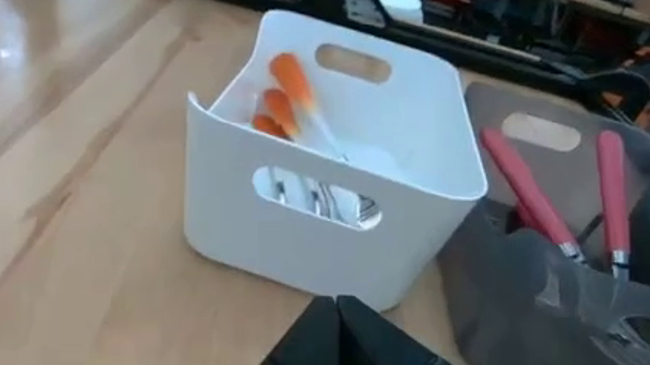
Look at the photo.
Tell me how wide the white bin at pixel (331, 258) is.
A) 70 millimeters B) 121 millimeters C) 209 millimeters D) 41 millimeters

B)

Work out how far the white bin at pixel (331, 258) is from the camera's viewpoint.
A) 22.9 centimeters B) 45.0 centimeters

A)

